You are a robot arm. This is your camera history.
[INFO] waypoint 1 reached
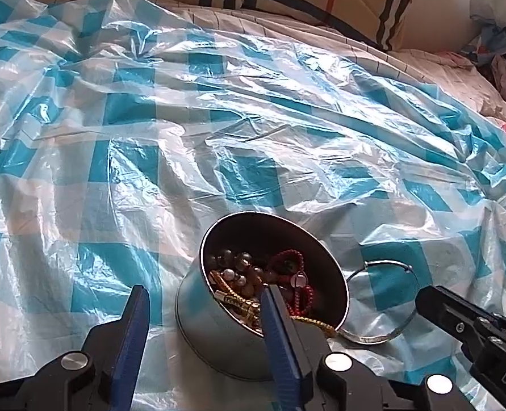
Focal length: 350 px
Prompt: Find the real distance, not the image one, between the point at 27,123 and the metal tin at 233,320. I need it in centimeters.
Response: Around 27.8 centimeters

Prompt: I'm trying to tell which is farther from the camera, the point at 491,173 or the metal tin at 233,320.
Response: The point at 491,173

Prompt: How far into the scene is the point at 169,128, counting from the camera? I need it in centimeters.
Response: Around 33.1 centimeters

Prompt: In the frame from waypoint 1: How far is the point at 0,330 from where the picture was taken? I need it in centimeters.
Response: Around 14.0 centimeters

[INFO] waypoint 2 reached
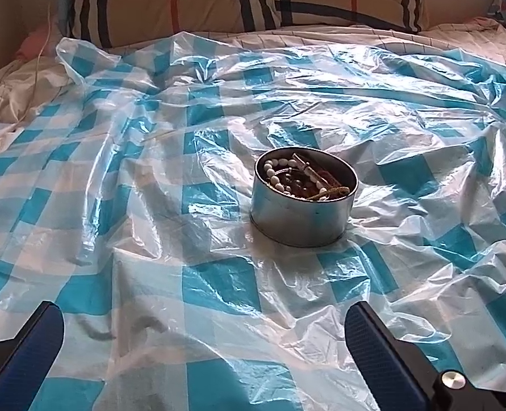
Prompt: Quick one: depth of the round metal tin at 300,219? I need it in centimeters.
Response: Around 29.0 centimeters

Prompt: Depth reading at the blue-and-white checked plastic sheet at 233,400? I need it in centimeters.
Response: Around 15.5 centimeters

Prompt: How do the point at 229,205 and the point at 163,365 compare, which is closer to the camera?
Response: The point at 163,365

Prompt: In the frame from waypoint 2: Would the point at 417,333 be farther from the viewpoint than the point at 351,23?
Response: No

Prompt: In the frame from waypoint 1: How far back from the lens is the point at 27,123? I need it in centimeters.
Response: Around 28.5 centimeters

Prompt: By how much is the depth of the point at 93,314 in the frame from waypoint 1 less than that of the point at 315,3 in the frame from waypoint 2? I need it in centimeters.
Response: 76.9 centimeters

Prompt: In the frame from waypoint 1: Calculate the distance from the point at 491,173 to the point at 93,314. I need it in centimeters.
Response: Around 65.8 centimeters

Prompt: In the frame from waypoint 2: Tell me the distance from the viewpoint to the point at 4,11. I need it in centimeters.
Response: Around 84.2 centimeters

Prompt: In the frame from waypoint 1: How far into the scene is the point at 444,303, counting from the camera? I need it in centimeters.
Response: Around 17.5 centimeters

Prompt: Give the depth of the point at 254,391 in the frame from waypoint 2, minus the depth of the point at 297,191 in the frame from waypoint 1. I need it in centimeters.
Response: -15.6 centimeters

